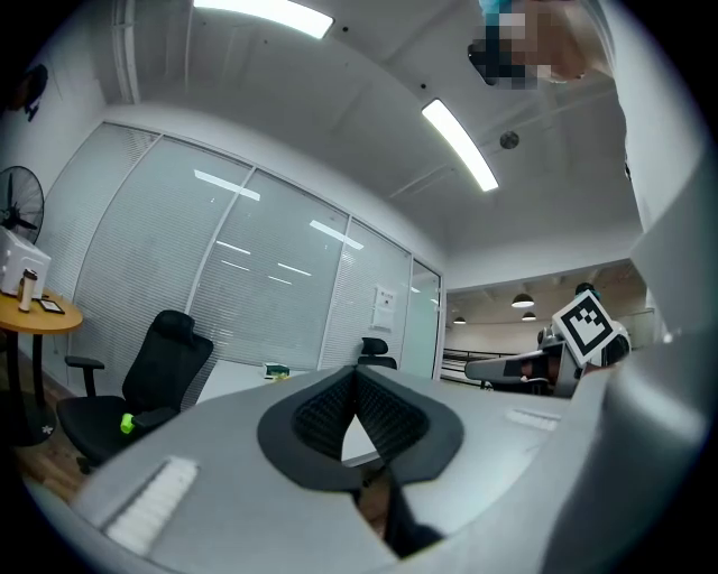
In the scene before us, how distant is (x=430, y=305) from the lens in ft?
8.801

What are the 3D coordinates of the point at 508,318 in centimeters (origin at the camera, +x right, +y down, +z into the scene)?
(476.0, 109.7, 418.6)

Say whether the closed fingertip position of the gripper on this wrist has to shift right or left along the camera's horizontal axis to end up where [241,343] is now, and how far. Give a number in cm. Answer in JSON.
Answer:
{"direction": "left", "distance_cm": 85.9}

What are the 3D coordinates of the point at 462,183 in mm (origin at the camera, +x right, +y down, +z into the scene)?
(1876, -1789, 2442)

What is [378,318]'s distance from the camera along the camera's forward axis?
1889 millimetres

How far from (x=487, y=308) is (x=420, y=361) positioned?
405.6 cm

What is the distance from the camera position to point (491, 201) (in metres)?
2.580

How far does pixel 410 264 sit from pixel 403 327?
3.092ft

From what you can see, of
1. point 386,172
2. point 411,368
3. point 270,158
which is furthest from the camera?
point 386,172

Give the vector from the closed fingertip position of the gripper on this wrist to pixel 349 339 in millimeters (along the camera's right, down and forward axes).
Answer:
(-80, 494, 1514)

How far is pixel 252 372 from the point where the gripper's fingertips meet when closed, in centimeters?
120.1

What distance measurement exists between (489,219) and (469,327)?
3950 mm

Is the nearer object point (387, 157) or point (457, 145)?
point (457, 145)

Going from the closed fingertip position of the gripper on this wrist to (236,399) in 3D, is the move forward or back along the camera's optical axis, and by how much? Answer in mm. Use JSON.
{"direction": "back", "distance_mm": 52}

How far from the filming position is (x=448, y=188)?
2646 mm

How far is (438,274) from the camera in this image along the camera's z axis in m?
3.001

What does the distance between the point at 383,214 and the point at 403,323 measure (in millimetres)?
1518

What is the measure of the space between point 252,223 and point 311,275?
67.2cm

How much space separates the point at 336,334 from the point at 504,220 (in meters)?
3.567

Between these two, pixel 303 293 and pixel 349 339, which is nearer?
pixel 303 293

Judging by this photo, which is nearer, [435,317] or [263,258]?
[263,258]

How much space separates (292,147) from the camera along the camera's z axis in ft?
5.043

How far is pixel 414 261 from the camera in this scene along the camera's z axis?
256.4 cm

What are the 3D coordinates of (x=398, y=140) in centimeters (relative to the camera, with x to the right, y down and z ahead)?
(61.5, -210.3, 199.4)

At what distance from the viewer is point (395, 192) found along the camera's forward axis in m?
2.302

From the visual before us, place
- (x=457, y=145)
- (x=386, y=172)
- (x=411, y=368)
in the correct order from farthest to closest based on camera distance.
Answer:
(x=386, y=172) > (x=411, y=368) > (x=457, y=145)

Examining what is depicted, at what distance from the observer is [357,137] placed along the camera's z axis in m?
2.024
